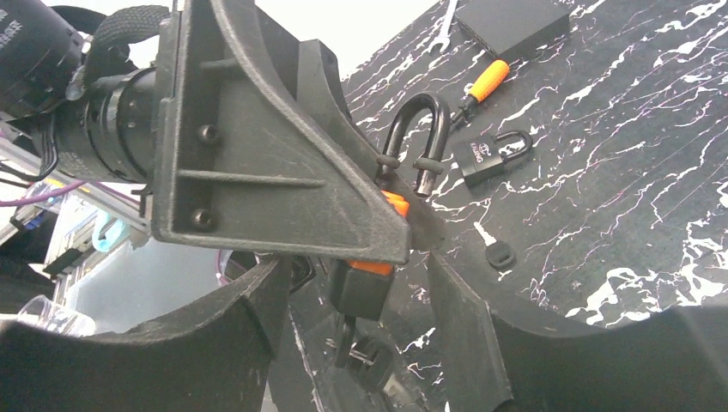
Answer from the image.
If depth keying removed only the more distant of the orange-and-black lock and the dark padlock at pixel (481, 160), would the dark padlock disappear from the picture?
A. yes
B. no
A. yes
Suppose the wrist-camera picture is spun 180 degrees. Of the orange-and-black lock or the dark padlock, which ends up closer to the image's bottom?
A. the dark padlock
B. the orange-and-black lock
A. the dark padlock
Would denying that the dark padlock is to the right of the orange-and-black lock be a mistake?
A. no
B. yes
B. yes
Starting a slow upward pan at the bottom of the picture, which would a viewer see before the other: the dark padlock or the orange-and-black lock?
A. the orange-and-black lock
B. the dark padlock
A. the orange-and-black lock
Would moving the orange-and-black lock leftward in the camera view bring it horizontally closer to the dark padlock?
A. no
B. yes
A. no
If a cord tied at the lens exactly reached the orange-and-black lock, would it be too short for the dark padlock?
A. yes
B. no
A. yes
